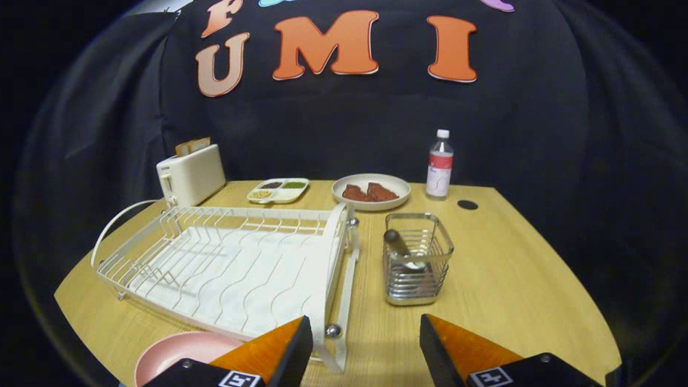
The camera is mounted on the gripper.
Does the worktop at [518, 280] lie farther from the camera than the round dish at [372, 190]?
no
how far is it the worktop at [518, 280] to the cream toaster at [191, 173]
74.4 cm
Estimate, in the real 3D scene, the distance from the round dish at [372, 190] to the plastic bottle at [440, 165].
17.3 cm
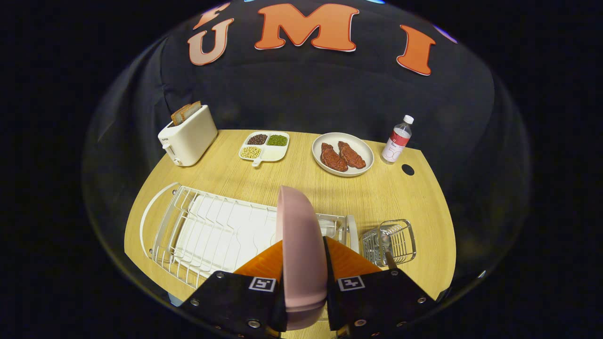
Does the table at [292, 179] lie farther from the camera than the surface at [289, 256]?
yes
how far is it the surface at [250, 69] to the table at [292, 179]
46.9 cm
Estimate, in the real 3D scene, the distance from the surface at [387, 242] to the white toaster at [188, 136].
58.7 cm
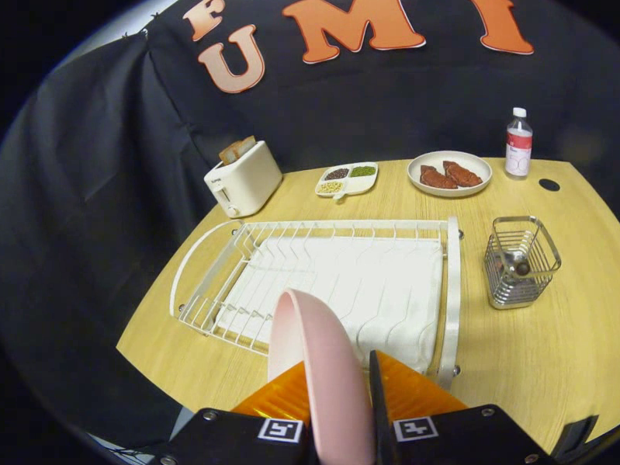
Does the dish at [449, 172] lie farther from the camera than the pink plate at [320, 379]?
yes
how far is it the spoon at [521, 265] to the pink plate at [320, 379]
32.4 cm
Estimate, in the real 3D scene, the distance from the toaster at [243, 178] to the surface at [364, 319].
44.9 cm
